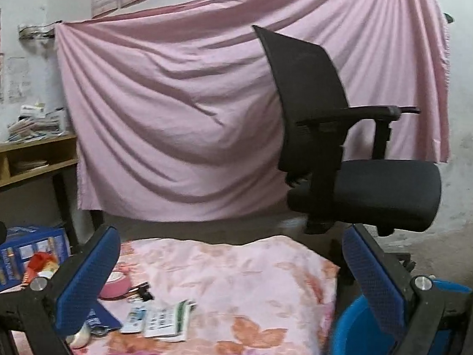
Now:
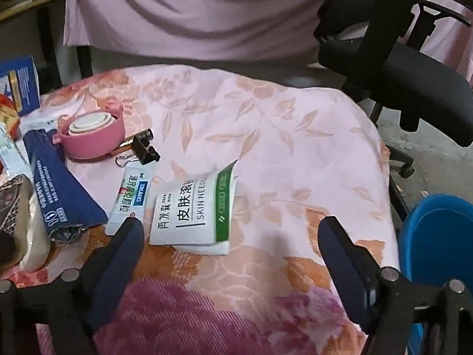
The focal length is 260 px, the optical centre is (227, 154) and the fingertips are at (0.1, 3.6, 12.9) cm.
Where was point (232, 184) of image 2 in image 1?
[186, 306]
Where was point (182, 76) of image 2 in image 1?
[167, 247]
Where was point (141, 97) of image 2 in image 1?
[141, 262]
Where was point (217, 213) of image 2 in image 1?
[177, 320]
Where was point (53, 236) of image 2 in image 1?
[92, 331]
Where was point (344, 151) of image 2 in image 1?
[266, 280]
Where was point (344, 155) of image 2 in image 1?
[266, 282]
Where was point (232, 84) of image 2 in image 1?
[197, 250]
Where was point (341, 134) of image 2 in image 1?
[266, 270]
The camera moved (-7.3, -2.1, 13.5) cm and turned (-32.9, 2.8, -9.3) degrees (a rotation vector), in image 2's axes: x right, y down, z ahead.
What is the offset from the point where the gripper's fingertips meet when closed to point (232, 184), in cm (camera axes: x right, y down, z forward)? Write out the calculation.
Match in image 1: (186, 306)
Lens distortion: too large to triangulate
Depth by eye ≈ 14.9 cm
Right of the camera = (x − centre x) × depth ÷ focal length = (232 − 227) × 14.9 ÷ 260 = 0.3 cm
Down from the camera = (y − centre y) × depth ÷ focal length = (184 − 154) × 14.9 ÷ 260 = 1.7 cm
From the fingertips = (right, down, depth) − fingertips = (0.3, 1.7, 14.9) − (0.1, 3.6, 12.9) = (0.2, -1.9, 2.0) cm
Between the fingers? no
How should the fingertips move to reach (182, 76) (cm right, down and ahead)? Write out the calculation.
Match in image 1: (167, 247)
Lens distortion: too large to triangulate
Depth by eye ≈ 27.1 cm
Right of the camera ≈ -4.9 cm
Down from the camera ≈ -8.5 cm
From the fingertips = (right, down, depth) − fingertips = (-4.9, -8.5, 27.1) − (0.1, 3.6, 12.9) = (-5.0, -12.1, 14.2) cm
Between the fingers? no
